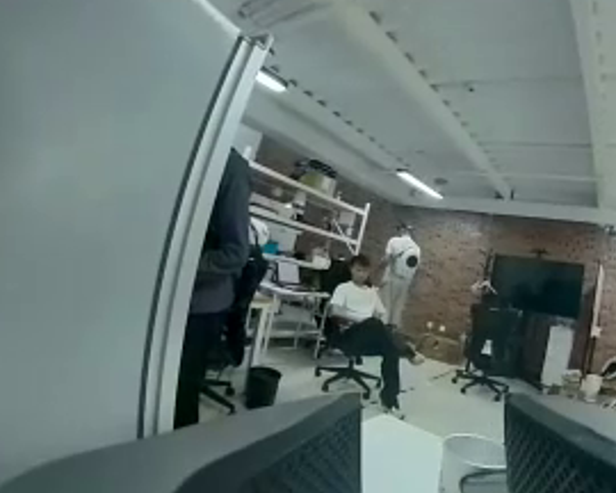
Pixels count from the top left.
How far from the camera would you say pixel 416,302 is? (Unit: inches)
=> 216.5 in
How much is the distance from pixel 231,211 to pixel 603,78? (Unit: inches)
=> 108.5 in
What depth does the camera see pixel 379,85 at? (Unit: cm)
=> 332.2 cm
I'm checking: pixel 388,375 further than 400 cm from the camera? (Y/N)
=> N
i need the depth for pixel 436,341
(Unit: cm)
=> 510.2 cm
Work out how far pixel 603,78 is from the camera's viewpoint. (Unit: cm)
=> 179.8 cm
